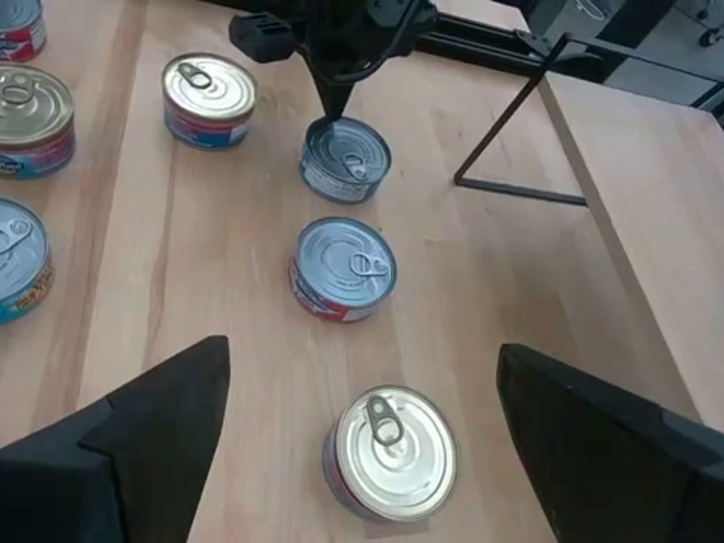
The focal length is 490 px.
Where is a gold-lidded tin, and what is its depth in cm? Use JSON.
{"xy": [392, 451], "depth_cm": 31.3}
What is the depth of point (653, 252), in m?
0.33
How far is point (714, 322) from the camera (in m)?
0.31
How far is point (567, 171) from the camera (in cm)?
60.3
